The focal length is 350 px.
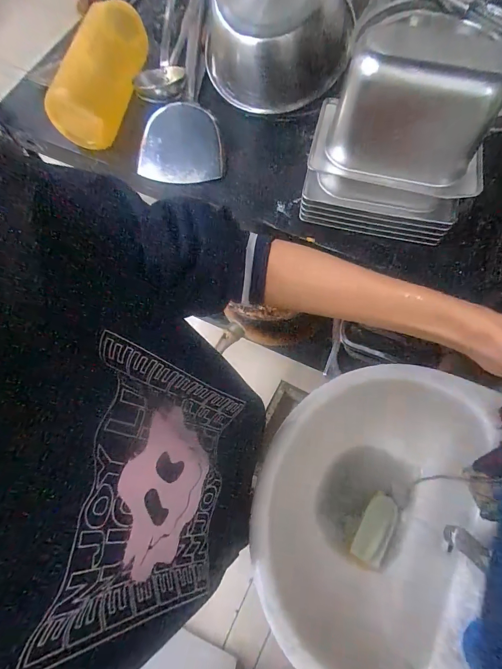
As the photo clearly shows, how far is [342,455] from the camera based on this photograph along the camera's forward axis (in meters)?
0.697

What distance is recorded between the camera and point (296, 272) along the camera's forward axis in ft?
0.996

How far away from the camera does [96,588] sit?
0.849 ft

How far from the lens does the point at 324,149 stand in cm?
37.1

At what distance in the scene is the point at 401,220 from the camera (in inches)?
15.98

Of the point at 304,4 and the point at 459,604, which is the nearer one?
the point at 304,4

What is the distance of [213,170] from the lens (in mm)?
477

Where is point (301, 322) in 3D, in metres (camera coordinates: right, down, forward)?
(0.127, -0.028, 0.849)

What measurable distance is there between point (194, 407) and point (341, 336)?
51.4 cm

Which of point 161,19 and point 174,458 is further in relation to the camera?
point 161,19

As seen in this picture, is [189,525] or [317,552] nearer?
[189,525]

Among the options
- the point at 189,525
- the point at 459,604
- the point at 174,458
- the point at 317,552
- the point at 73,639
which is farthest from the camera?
the point at 317,552

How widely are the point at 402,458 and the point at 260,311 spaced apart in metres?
0.453

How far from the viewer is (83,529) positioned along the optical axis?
0.812 feet

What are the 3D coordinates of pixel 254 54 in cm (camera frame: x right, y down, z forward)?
(0.5, -36.3, 44.8)

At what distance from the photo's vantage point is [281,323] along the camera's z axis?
0.868 m

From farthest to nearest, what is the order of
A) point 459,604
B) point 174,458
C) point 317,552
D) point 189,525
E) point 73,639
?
point 317,552 > point 459,604 > point 189,525 > point 174,458 > point 73,639

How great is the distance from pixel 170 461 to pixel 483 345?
28.0 cm

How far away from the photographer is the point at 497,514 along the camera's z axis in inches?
19.39

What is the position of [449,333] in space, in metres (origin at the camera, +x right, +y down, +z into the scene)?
(0.147, 0.000, 0.250)

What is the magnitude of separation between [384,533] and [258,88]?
762 millimetres

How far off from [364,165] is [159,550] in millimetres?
457

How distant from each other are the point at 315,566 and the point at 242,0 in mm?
836
